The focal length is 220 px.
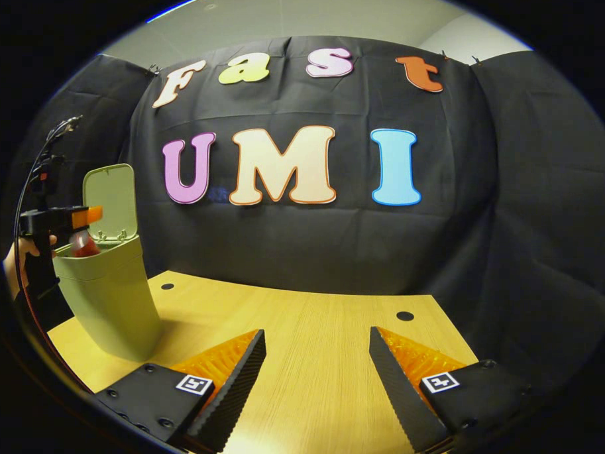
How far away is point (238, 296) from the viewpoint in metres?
0.618

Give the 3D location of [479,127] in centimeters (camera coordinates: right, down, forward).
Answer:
(69.9, -47.8, 52.8)

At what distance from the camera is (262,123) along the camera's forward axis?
66.1 cm

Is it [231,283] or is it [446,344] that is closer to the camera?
[446,344]

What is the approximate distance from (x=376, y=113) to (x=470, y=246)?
0.647 meters

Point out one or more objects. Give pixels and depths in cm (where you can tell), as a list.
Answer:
- wooden desktop (306, 364): 34.1 cm
- bin (107, 303)

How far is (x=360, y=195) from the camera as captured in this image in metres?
0.632

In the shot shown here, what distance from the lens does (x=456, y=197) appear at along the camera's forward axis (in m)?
0.574

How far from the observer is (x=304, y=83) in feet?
2.087

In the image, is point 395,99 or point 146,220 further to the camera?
point 146,220

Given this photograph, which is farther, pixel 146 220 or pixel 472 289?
pixel 146 220

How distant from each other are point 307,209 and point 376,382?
0.565 metres

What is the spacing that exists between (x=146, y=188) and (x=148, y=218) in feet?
0.493

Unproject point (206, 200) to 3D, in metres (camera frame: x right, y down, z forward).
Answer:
(-0.351, -0.112, 0.708)

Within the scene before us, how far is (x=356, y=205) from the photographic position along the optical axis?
636mm

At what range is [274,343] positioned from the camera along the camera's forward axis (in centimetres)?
40.7

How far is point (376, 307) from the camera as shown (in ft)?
1.842

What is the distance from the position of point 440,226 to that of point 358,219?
289 mm
